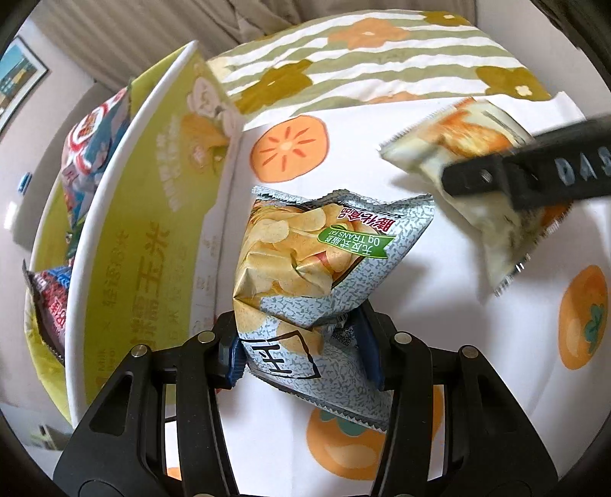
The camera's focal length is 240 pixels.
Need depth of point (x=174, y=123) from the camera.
128 millimeters
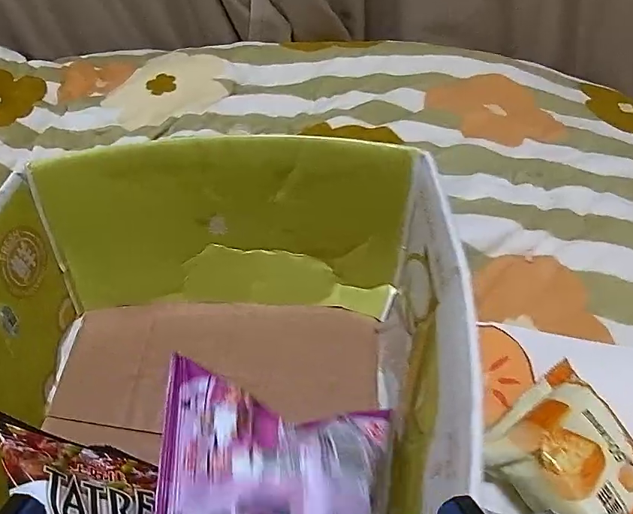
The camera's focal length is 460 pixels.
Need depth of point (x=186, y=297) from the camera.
318 millimeters
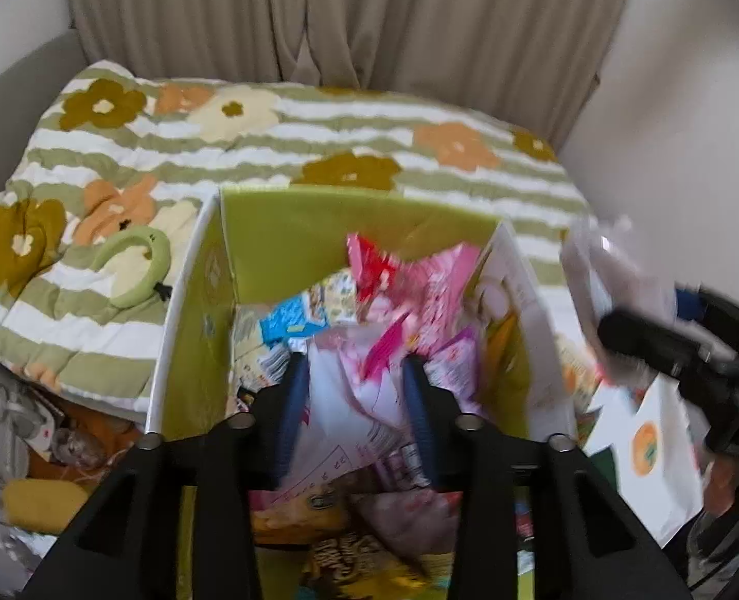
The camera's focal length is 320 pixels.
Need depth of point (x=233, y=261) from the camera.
253 millimeters
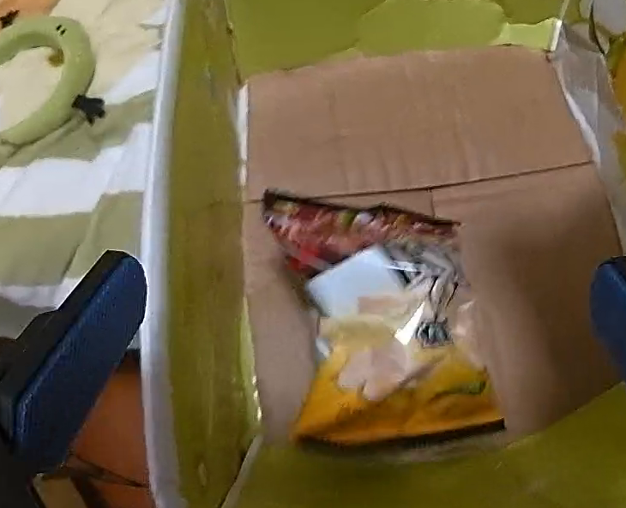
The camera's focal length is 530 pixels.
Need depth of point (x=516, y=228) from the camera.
291 millimeters
